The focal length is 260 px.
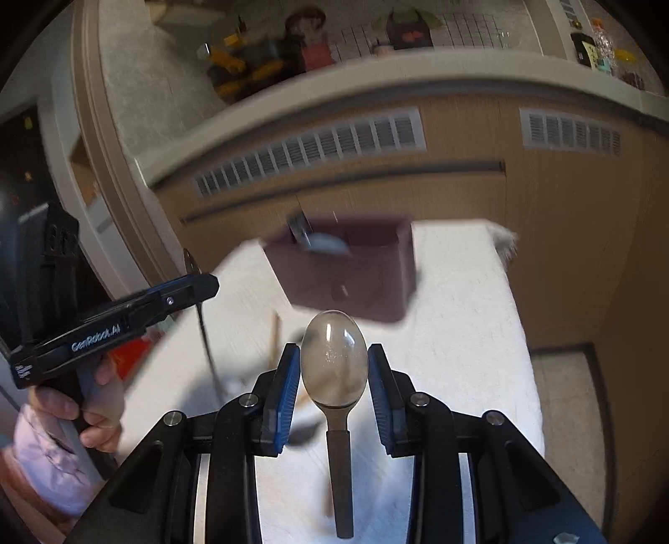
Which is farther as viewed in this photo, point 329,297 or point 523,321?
point 523,321

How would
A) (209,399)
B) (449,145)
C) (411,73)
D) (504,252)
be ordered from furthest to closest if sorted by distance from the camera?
(504,252) > (449,145) > (411,73) > (209,399)

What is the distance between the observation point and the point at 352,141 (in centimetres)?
43.5

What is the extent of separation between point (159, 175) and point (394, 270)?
737 mm

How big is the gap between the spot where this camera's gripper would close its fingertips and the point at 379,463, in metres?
0.127

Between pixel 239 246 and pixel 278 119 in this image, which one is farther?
pixel 239 246

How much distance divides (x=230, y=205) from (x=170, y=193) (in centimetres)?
24.9

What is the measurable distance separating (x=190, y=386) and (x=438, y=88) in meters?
0.611

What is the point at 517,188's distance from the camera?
0.376 m

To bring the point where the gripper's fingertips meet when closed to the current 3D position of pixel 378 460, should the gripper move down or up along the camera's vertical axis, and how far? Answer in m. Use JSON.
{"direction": "down", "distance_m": 0.111}

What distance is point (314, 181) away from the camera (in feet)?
1.692

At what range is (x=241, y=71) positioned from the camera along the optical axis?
0.483 meters

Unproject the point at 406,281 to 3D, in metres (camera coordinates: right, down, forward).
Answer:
(0.083, -0.003, 0.286)

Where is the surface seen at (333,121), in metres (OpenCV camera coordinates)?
(0.000, -0.310, 0.419)

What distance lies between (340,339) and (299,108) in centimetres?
48.2

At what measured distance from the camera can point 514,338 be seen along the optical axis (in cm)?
22.6

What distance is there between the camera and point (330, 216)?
0.341m

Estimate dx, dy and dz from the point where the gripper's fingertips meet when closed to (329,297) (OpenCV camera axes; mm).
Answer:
(-6, -21, 190)

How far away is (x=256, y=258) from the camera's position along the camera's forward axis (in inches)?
21.72

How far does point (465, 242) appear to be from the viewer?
1.296ft

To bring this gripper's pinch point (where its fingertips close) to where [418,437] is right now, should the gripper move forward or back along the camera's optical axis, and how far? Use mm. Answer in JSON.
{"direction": "back", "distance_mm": 64}

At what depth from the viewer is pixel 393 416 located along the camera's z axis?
0.071m

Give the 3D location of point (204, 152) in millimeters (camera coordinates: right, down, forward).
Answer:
(-327, -335, 531)

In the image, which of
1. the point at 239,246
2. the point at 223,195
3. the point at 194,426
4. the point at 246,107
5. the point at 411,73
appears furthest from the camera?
the point at 239,246

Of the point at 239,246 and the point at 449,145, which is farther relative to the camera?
the point at 239,246

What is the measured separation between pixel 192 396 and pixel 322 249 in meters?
0.254

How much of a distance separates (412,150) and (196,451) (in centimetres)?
49.9
